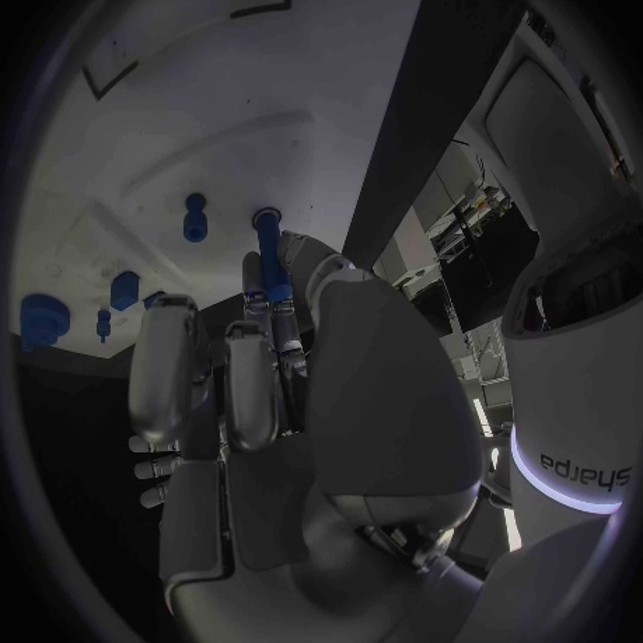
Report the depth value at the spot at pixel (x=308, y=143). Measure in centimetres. approximately 8.7 cm
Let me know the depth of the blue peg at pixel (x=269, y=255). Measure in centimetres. approximately 12.5 cm
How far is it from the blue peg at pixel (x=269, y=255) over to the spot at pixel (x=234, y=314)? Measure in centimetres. approximately 17.7 cm
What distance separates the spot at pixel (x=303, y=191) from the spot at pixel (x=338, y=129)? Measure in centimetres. approximately 4.1 cm
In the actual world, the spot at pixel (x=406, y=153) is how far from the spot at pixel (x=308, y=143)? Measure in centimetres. approximately 9.0 cm
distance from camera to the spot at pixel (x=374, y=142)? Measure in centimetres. approximately 10.5 cm
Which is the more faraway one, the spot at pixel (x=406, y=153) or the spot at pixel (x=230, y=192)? the spot at pixel (x=406, y=153)
